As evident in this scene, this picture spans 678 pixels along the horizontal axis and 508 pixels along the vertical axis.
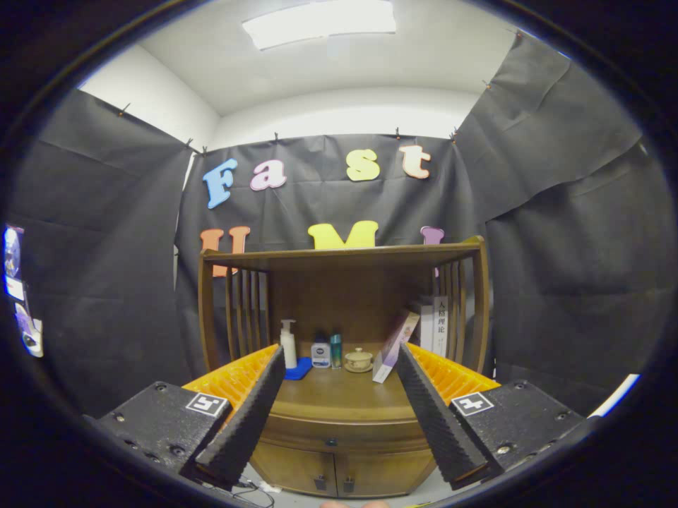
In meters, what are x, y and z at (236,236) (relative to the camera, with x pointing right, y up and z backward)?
(-0.547, 0.112, -1.133)

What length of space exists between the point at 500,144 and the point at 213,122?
2.896m

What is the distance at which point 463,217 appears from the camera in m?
1.081

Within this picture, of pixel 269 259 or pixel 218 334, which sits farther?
pixel 218 334

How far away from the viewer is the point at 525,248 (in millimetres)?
719

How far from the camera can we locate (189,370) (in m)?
0.931

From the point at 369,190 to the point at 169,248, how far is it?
120.0 cm

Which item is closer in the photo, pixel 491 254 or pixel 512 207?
pixel 512 207

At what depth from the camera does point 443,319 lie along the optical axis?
0.497 m

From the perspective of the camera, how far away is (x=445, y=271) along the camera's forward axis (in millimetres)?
542

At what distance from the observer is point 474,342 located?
1.059 feet

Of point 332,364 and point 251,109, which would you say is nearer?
point 332,364

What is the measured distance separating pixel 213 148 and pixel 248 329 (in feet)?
5.232

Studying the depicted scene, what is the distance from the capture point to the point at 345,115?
1.661 meters

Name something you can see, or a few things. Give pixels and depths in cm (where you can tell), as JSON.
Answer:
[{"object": "drawer knob", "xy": [331, 442]}, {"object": "countertop", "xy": [338, 395], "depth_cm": 45.2}]

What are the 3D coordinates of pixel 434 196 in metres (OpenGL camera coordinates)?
(0.520, 0.362, -1.128)

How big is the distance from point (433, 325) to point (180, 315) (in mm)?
1267

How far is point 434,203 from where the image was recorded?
3.659 ft
